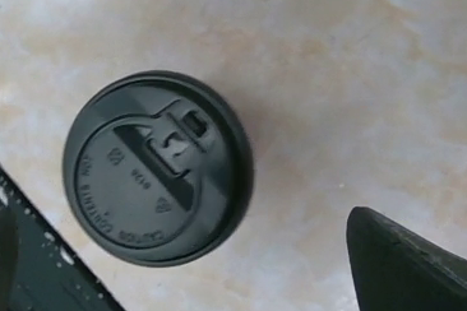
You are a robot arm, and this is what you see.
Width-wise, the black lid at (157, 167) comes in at 8.5 cm.
